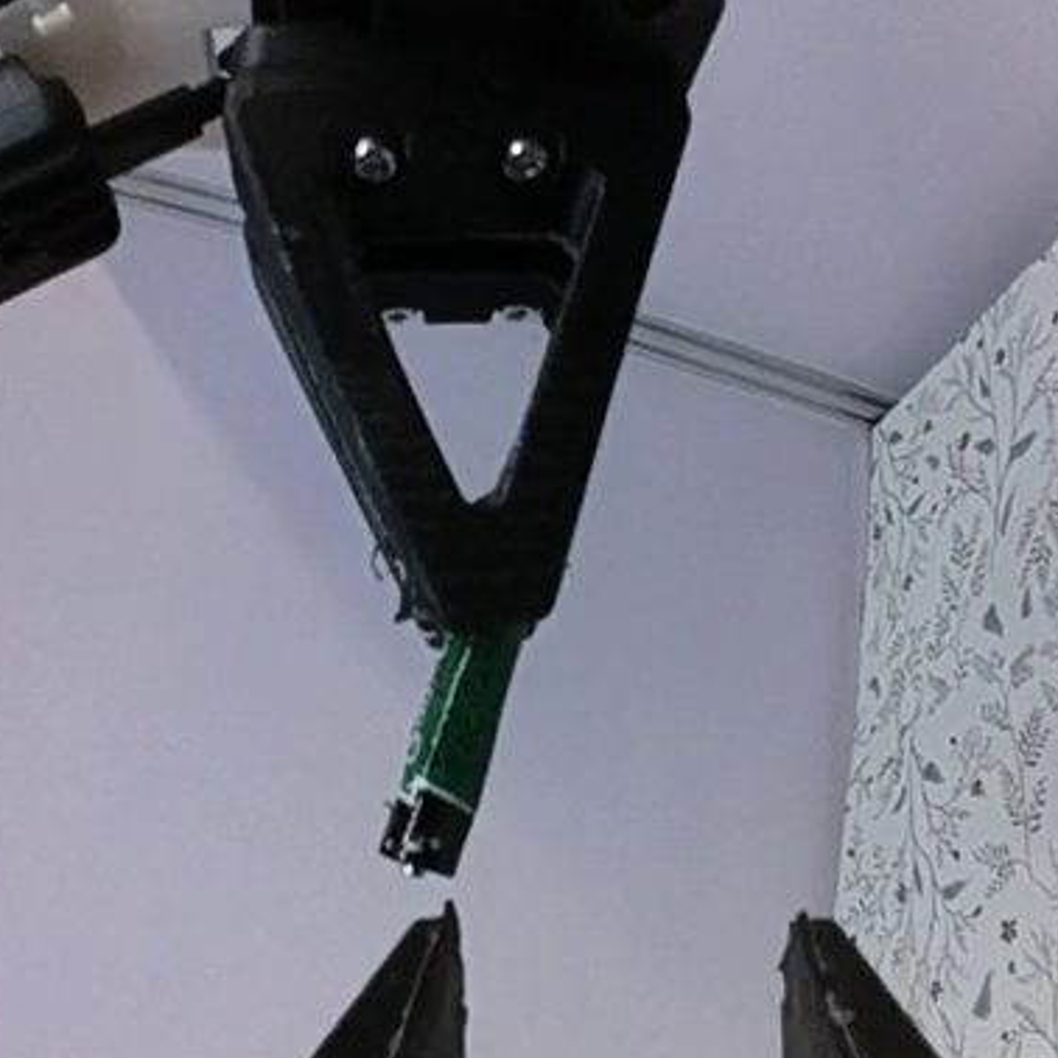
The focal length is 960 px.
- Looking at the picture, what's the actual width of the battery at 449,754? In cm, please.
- 1.0 cm
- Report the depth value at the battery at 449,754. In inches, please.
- Its depth is about 4.4 in.
